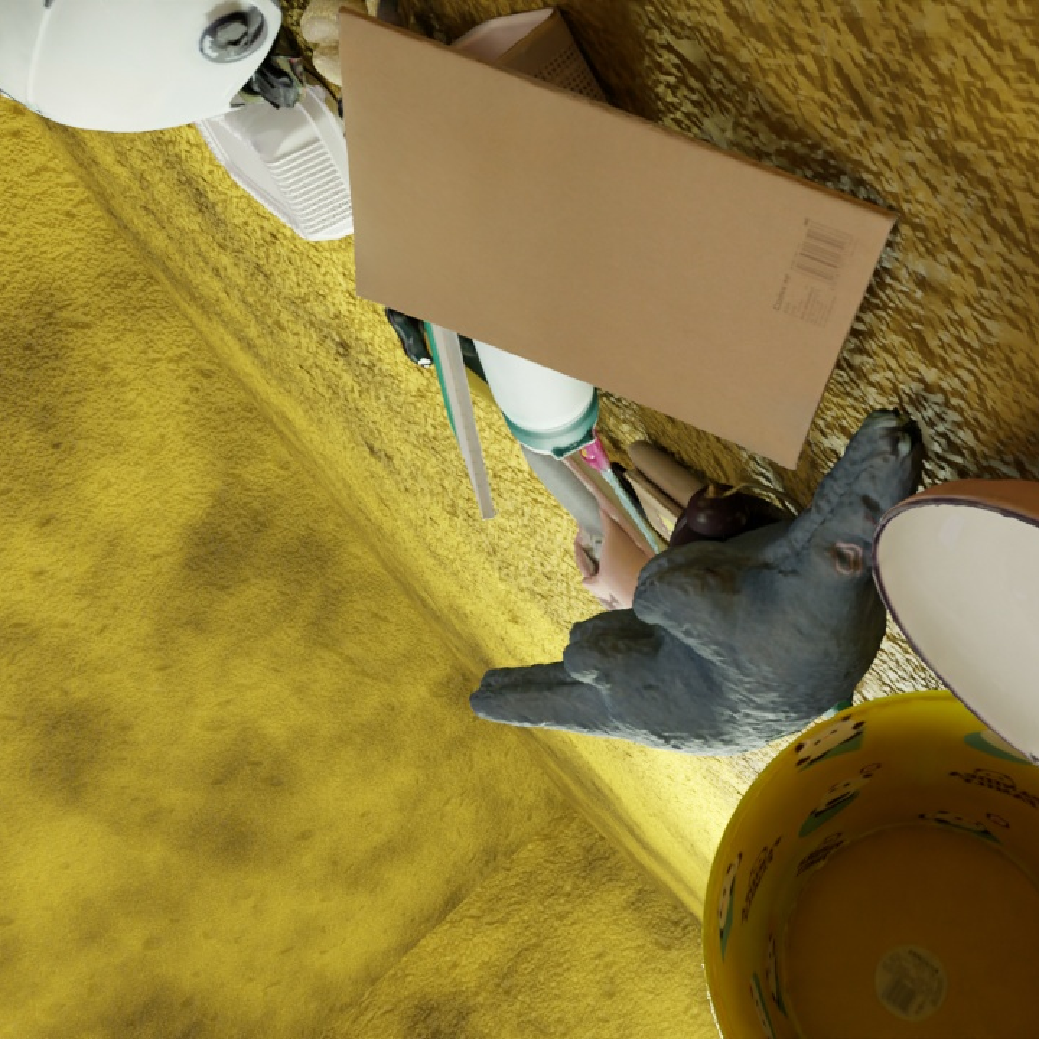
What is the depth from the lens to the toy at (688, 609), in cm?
65.8
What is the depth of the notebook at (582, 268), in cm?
52.3
